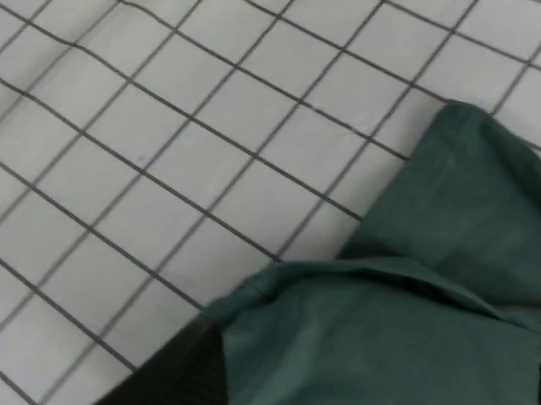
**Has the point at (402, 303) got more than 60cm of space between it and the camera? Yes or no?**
no

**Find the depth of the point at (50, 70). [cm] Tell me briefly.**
It's roughly 41.3cm from the lens.

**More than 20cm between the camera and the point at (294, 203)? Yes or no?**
yes

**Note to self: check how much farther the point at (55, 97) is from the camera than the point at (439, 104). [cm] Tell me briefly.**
I'd say 5.3cm.

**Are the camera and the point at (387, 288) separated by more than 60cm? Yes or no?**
no

